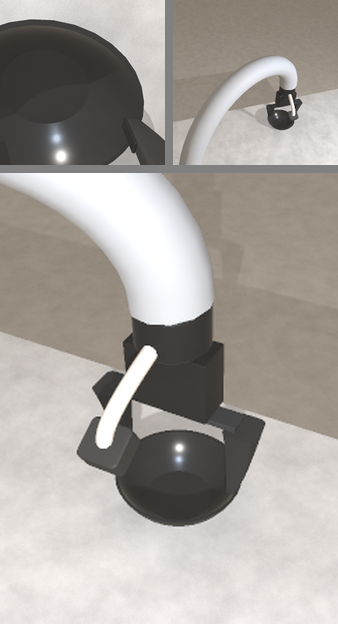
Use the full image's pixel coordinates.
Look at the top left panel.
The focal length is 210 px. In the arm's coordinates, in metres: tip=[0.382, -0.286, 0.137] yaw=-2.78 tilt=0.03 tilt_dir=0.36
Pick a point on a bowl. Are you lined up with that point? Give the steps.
Bowl: at (40, 96)
Going straight down, the gripper lands at: (41, 84)
Error right in the image ≈ 0.000 m
Error up in the image ≈ -0.009 m
Image right, in the arm's axes = (cos(yaw), sin(yaw)) = (cos(-2.78), sin(-2.78)) = (-0.935, -0.354)
Image up, in the arm's axes = (-sin(yaw), cos(yaw)) = (0.354, -0.935)
Move = error right × image right + error up × image up = 0.000 × (-0.935, -0.354) + (-0.009) × (0.354, -0.935) = (-0.003, 0.008) m
Goal = tip + move = (0.382, -0.286) + (-0.003, 0.008) = (0.379, -0.278) m
Distance to move = √((-0.003)² + 0.008²) = 0.009 m
Lined up (within 0.02 m)? 0.009 < 0.02, so yes
